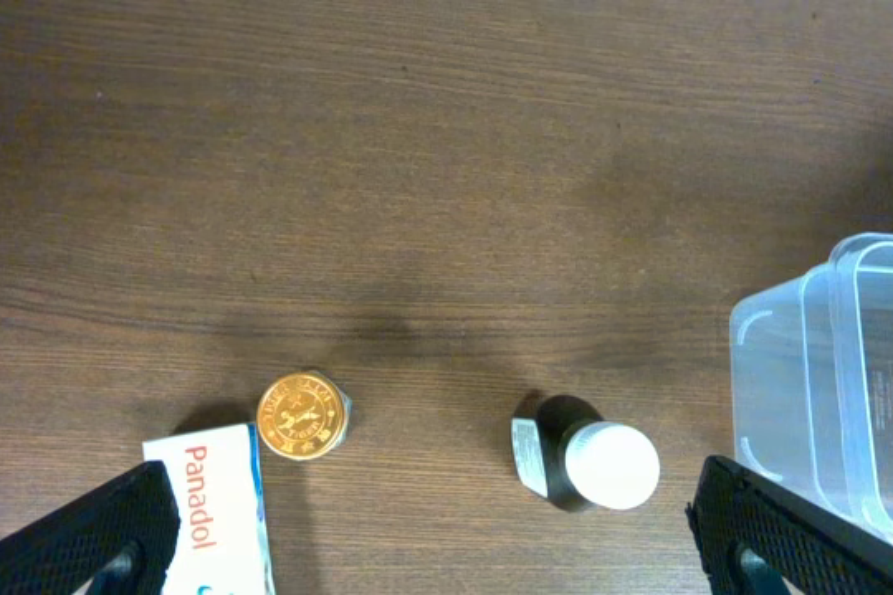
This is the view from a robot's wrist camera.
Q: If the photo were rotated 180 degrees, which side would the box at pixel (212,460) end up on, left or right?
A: right
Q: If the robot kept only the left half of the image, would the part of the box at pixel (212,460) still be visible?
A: yes
